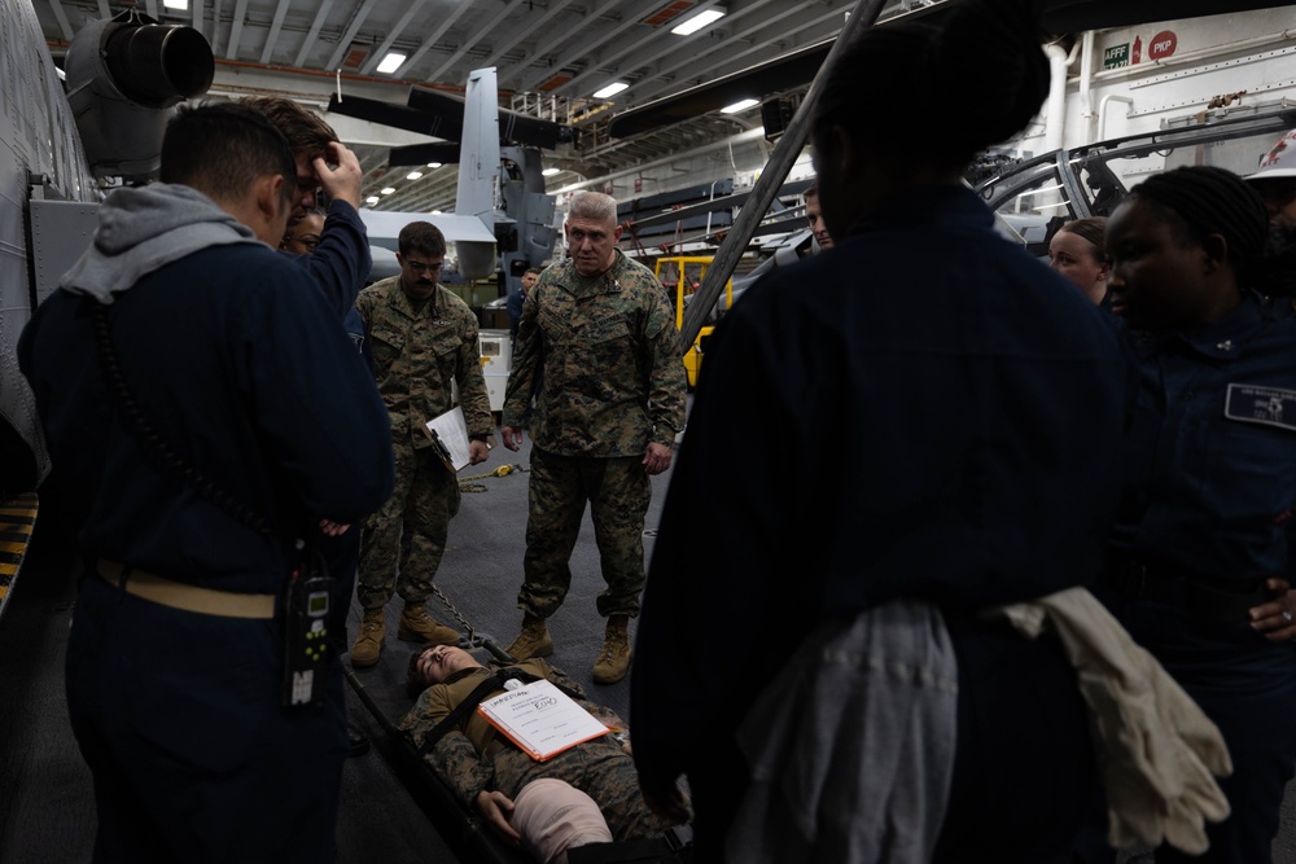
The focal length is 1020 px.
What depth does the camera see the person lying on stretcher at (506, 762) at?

7.4 ft.

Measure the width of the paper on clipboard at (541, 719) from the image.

0.6 ft.

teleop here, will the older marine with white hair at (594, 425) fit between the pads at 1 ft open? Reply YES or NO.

NO.

